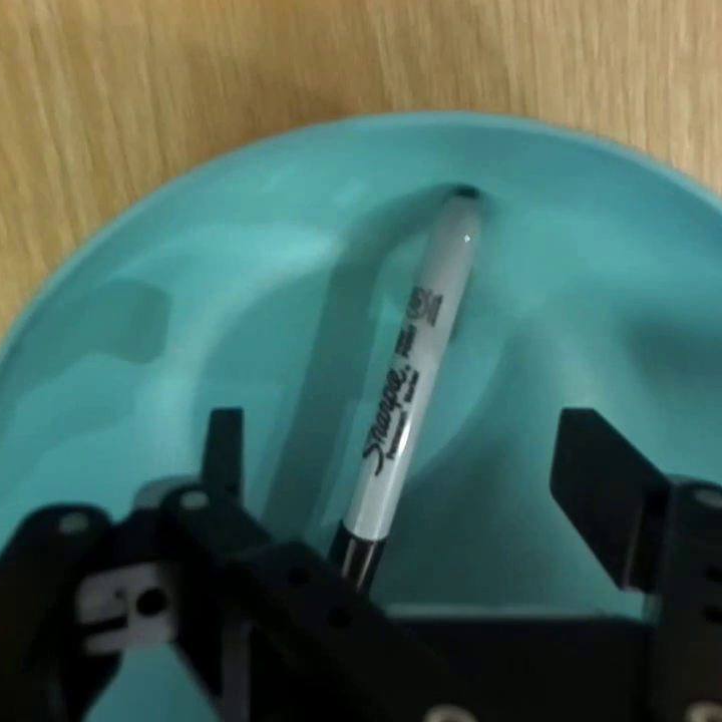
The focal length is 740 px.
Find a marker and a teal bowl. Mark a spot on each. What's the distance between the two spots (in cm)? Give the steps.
Marker: pixel (416, 366), depth ≈ 17.2 cm
Teal bowl: pixel (657, 301), depth ≈ 15.3 cm
Difference in the image plane ≈ 4.8 cm
Depth difference = 17.2 - 15.3 = 1.9 cm
Total distance = sqrt(difference in the image plane^2 + depth difference^2) = sqrt(4.8^2 + 1.9^2) = 5.2 cm
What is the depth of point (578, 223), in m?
0.14
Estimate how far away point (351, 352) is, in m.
0.19
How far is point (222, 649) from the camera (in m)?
0.10
